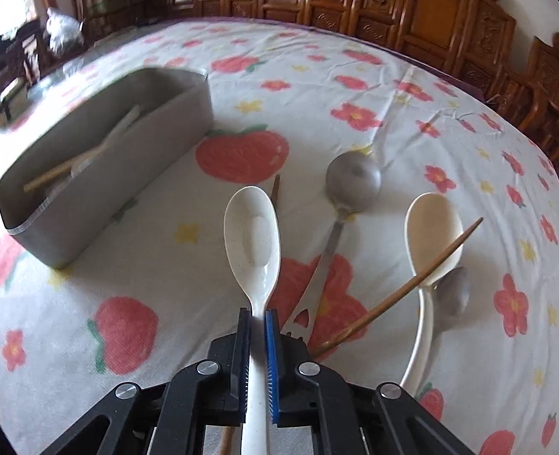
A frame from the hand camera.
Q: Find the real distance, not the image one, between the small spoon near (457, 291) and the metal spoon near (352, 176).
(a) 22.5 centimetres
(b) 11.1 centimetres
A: b
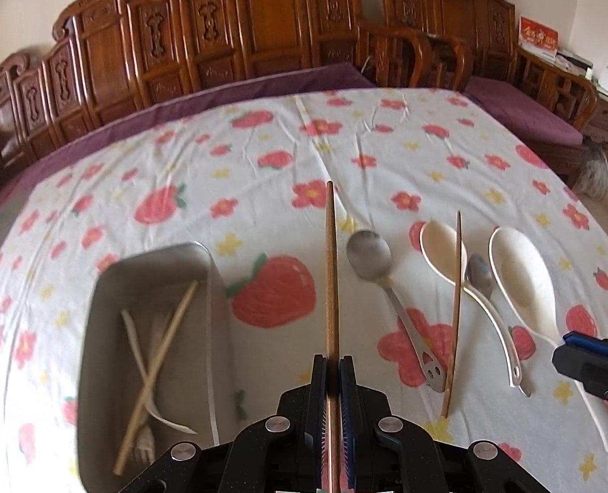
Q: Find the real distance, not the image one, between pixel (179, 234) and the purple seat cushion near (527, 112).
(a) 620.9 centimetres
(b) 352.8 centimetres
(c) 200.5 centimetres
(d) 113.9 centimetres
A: d
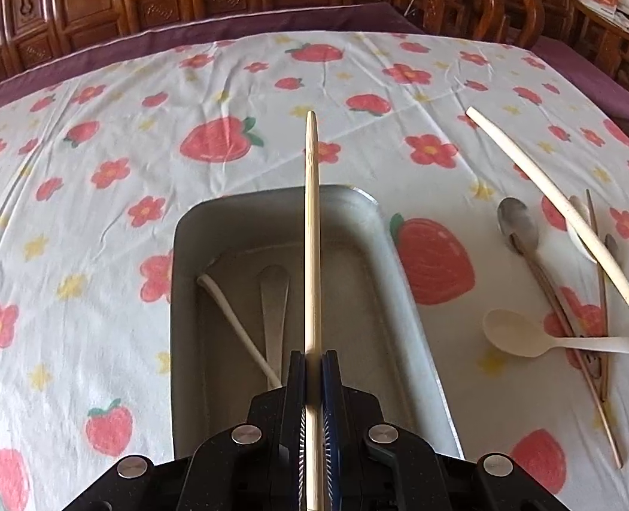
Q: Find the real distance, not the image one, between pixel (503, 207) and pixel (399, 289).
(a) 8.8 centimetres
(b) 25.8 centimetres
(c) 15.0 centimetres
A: c
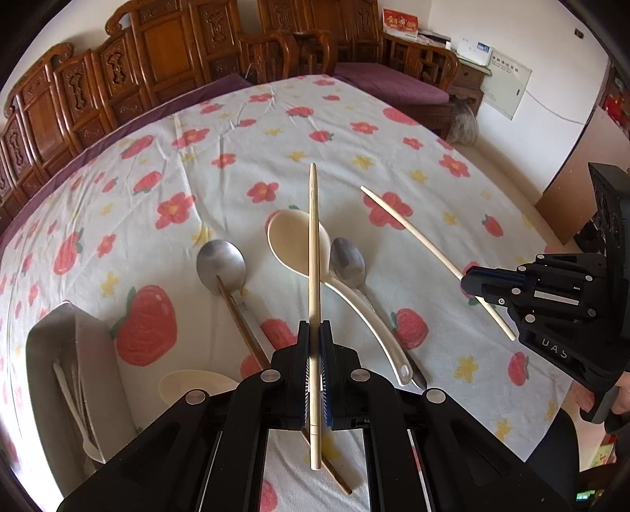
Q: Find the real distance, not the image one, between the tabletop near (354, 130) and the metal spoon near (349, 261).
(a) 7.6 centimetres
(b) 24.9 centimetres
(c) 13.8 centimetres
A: b
